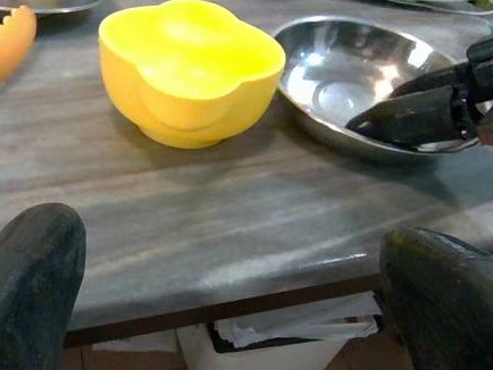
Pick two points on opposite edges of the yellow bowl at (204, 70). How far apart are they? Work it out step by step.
Real span ≈ 10.8 cm
Edge pixels: (106, 90), (285, 54)
Span in the image = √((285 − 106)² + (90 − 54)²) = 183 px
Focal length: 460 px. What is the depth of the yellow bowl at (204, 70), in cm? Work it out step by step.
Depth = focal length × real span ÷ span in the image = 460 × 10.8 ÷ 183 = 27.1 cm
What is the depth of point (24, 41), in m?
0.30
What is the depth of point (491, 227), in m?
0.26
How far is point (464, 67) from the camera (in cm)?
25.9
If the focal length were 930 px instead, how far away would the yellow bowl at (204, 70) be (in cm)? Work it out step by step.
Depth = focal length × real span ÷ span in the image = 930 × 10.8 ÷ 183 = 54.9 cm
